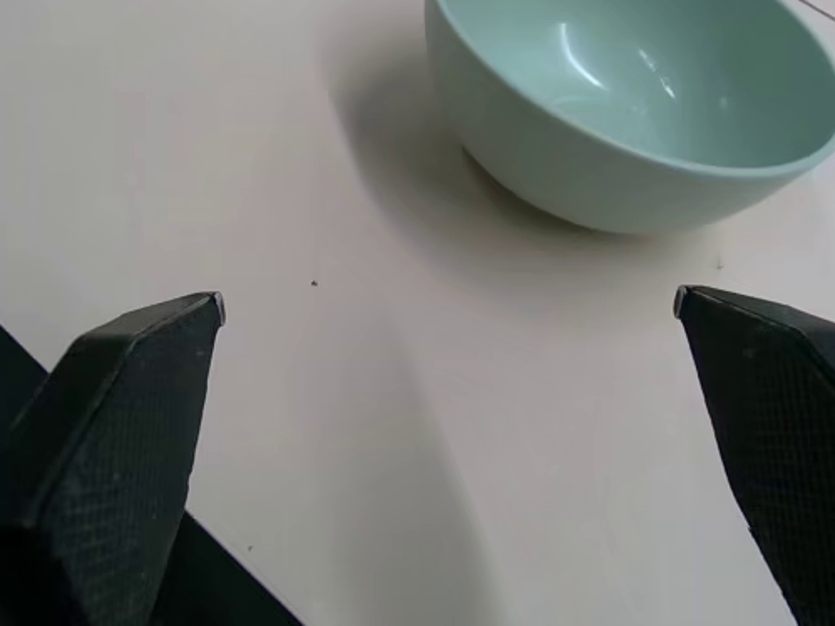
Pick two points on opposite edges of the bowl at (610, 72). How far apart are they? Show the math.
Real size: about 11.7 cm
Endpoints: (426, 11), (834, 147)
Apparent size = sqrt((834 - 426)^2 + (147 - 11)^2) = 430 px
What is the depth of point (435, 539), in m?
0.154
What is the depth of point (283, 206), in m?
0.205
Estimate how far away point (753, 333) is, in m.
0.082
